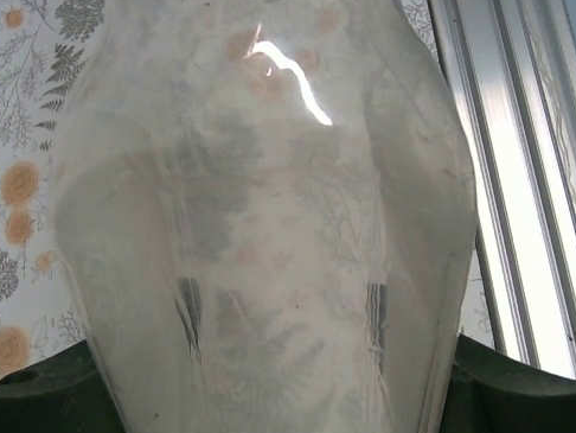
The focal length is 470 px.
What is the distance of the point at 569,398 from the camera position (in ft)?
0.13

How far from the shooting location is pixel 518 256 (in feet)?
1.03

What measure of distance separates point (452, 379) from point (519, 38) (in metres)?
0.35

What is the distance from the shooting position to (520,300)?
30.6 cm

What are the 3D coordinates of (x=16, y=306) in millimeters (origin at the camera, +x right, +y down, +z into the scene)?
(-231, 77, 386)

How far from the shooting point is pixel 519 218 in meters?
0.32

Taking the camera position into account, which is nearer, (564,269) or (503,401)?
(503,401)

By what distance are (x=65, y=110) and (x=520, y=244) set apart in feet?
1.28

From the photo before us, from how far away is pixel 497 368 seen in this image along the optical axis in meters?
0.08

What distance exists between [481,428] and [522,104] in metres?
0.33

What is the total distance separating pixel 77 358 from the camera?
89 mm

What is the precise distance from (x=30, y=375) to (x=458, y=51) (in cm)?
35.9

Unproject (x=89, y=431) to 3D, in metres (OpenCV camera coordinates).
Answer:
(-0.030, 0.032, 0.067)

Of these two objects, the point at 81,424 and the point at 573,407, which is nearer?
the point at 573,407

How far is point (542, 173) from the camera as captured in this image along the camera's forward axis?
0.32 meters

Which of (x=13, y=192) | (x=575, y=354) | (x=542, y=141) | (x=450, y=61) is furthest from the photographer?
(x=13, y=192)

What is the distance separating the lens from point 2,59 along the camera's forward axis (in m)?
0.45

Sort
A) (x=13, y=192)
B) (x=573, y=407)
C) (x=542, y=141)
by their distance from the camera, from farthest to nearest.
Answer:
(x=13, y=192) > (x=542, y=141) > (x=573, y=407)

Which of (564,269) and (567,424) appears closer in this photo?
(567,424)

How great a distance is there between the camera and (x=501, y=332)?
0.30m

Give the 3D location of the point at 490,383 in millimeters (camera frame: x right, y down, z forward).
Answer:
(30, 25, 69)

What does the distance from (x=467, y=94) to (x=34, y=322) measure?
0.39m

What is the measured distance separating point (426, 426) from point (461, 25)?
348 millimetres
